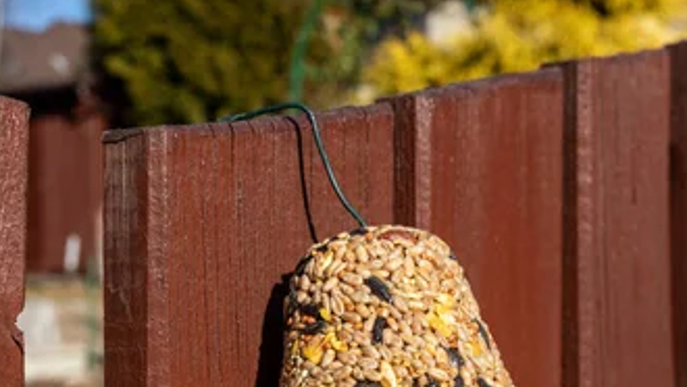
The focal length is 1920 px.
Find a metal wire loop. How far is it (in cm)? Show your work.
Pixel: (317, 146)
Opposite edges: (267, 107), (365, 227)
Span in pixels = √((365 - 267)² + (227 - 107)²) = 155 px
Actual span ≈ 6.3 cm
Distance from the camera = focal length × actual span / span in pixels = 1920 × 6.3 / 155 = 78.0 cm
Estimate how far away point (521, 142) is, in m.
0.873
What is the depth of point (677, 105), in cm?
94.7
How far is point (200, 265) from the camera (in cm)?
75.4
